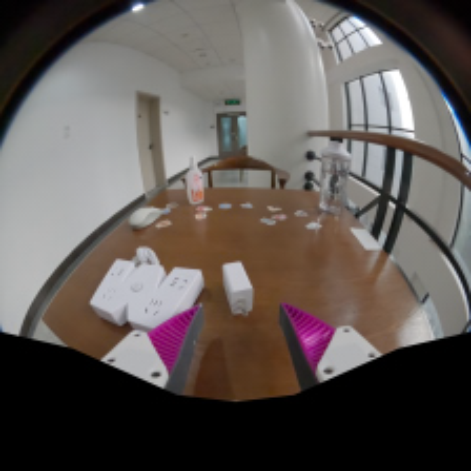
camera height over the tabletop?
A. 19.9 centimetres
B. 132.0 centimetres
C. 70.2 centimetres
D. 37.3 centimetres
A. 19.9 centimetres
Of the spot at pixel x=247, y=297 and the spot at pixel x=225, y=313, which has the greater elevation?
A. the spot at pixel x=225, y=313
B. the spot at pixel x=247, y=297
B. the spot at pixel x=247, y=297
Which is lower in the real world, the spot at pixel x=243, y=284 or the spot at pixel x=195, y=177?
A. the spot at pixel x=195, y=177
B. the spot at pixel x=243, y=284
B. the spot at pixel x=243, y=284
